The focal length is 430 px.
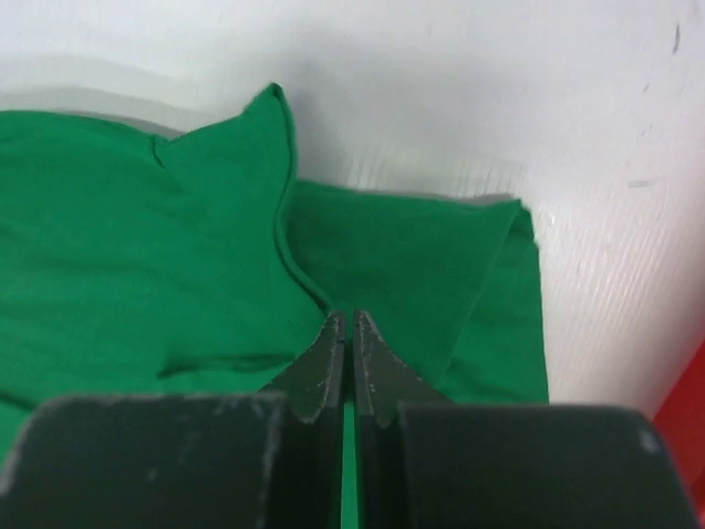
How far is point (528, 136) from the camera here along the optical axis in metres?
0.24

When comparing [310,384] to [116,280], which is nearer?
[310,384]

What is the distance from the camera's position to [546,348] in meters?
0.26

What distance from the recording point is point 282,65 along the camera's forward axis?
0.25m

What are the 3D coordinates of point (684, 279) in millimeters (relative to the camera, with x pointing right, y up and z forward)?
(186, -8, 239)

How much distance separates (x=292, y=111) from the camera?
0.25 metres

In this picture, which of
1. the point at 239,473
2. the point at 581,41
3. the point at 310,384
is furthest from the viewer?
the point at 581,41

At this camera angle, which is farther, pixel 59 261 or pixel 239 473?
pixel 59 261

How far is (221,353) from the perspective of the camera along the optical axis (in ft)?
0.87

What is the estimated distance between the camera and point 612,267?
0.25 meters

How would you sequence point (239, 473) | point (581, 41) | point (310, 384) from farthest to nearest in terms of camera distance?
point (581, 41) > point (310, 384) > point (239, 473)

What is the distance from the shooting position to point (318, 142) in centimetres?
25.2

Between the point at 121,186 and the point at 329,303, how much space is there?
0.465ft

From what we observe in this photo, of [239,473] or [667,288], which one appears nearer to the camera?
[239,473]

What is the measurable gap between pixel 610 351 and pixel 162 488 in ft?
0.92

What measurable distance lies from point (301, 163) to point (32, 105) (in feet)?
0.57

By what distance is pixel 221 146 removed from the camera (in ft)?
0.78

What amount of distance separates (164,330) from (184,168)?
102 mm

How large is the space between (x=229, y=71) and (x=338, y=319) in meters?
0.19

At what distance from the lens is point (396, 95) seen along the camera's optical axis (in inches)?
9.56

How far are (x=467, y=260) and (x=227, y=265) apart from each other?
0.14 m

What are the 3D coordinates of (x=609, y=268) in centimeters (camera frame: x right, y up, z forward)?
(14.8, -0.2, 24.7)

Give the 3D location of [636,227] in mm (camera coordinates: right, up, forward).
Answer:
(161, 21, 242)
